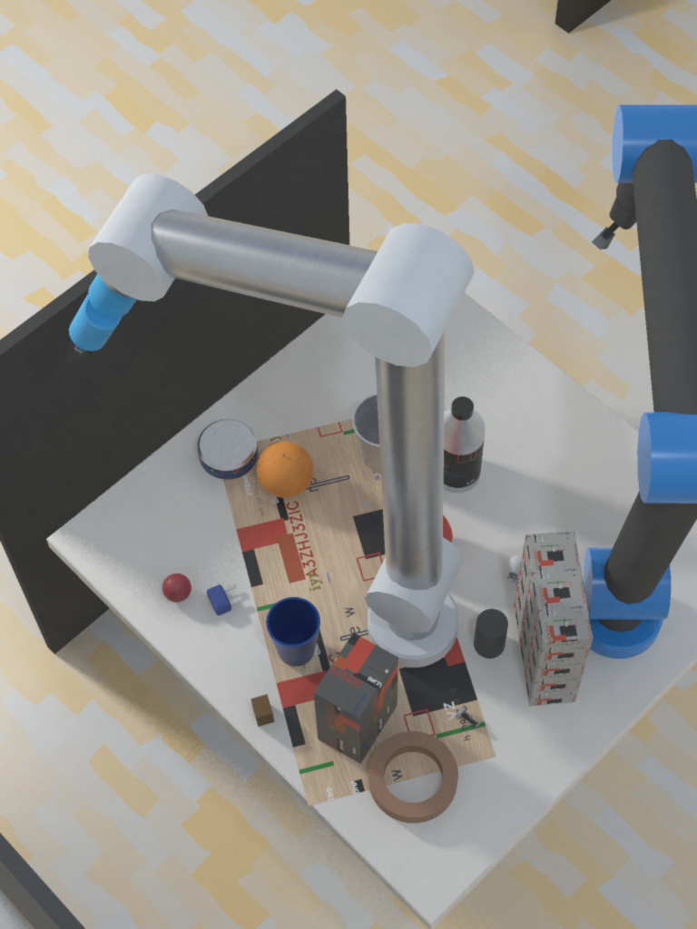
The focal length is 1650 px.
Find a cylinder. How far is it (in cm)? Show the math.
Position in the image: (490, 633)
Edges: (475, 631), (505, 635)
Size in the image = sqrt((505 - 475)^2 + (635 - 631)^2) = 30 px
Real size ≈ 4.0 cm
Distance from the camera = focal length * real size / size in the image = 1650 * 4.0 / 30 = 220.0 cm
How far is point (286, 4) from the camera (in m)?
3.67
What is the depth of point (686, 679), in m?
2.86
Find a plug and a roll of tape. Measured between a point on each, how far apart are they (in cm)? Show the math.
Plug: at (221, 599), depth ≈ 223.0 cm
Roll of tape: at (422, 747), depth ≈ 211.9 cm
Gap in the image plane ≈ 32.3 cm
Depth gap = 223.0 - 211.9 = 11.1 cm
Straight-line distance = sqrt(gap in the image plane^2 + depth gap^2) = sqrt(32.3^2 + 11.1^2) = 34.2 cm
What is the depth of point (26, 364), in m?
2.26
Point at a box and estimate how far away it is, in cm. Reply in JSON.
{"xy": [552, 618], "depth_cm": 200.0}
